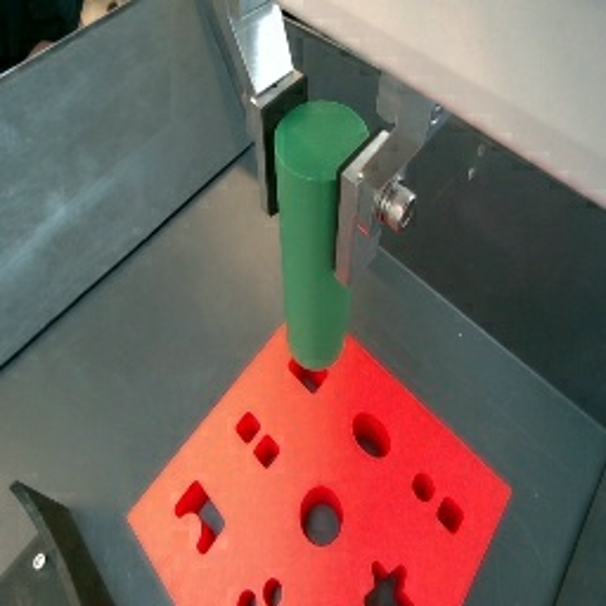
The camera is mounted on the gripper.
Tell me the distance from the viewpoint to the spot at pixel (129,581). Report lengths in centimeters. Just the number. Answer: 33.3
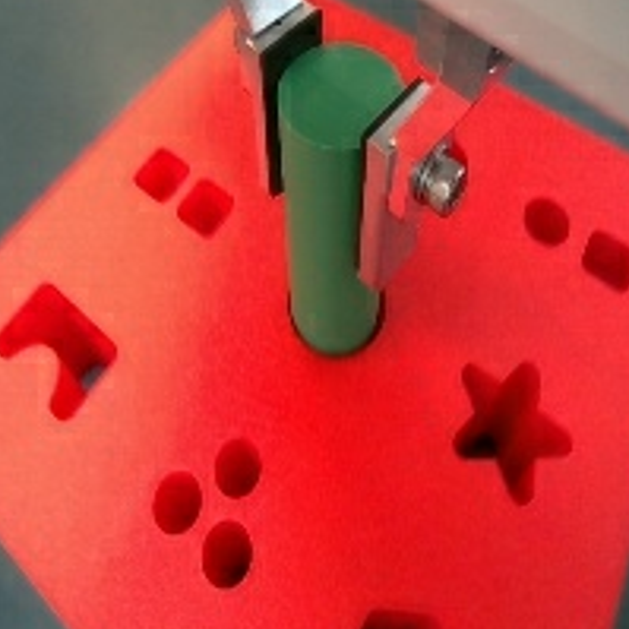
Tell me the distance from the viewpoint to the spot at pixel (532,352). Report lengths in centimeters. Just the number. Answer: 17.1
